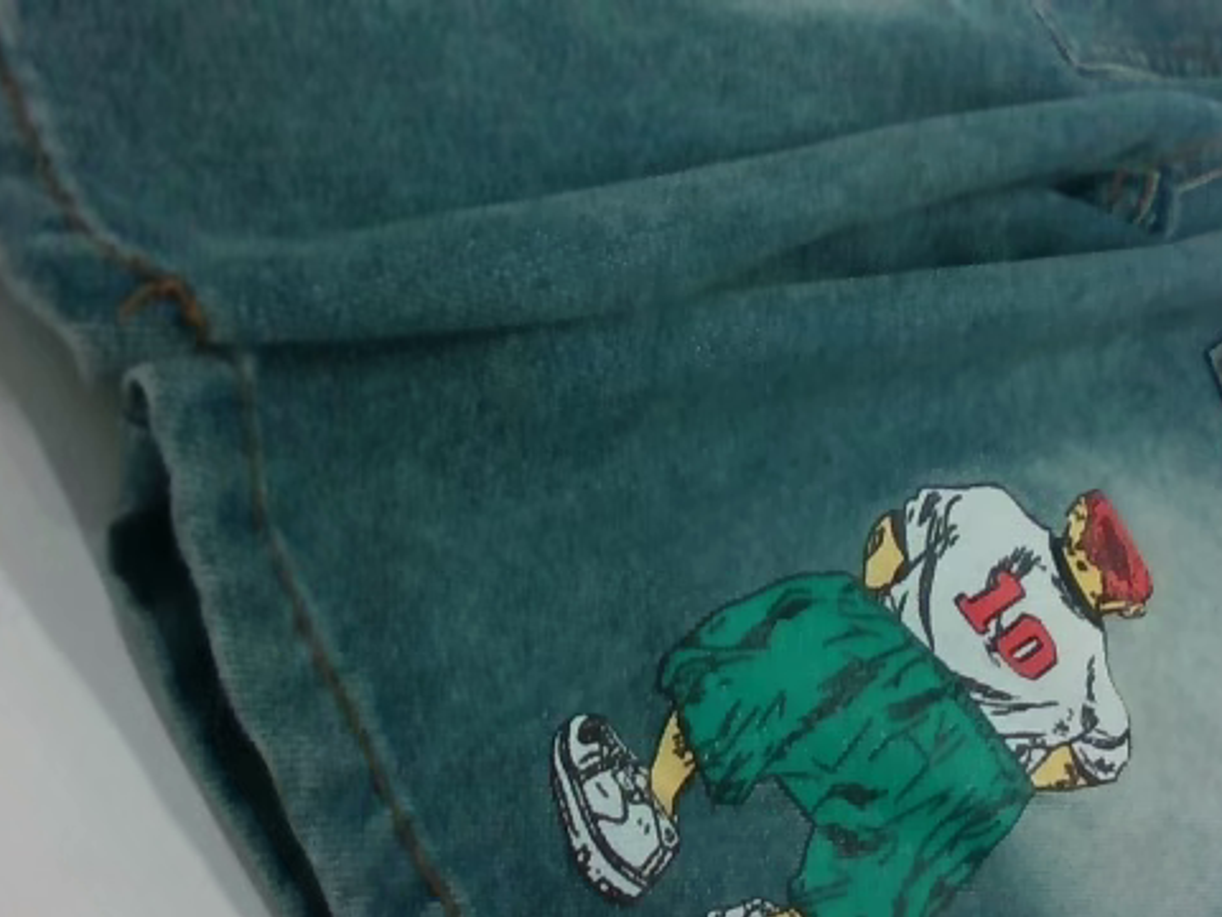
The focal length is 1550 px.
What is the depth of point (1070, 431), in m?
0.310
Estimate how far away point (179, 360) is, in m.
0.177
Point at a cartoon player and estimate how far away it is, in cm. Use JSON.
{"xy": [938, 689], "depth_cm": 25.3}
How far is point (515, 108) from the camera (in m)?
0.245
